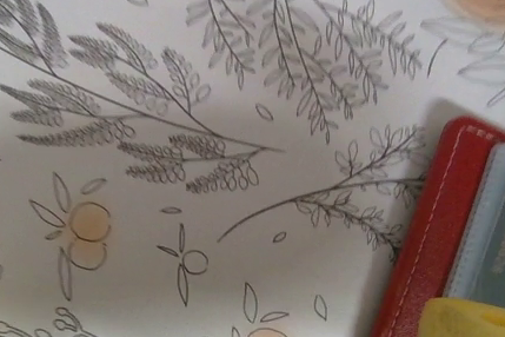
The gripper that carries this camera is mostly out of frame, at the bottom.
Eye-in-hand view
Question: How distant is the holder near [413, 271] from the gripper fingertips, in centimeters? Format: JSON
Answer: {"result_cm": 6.5}

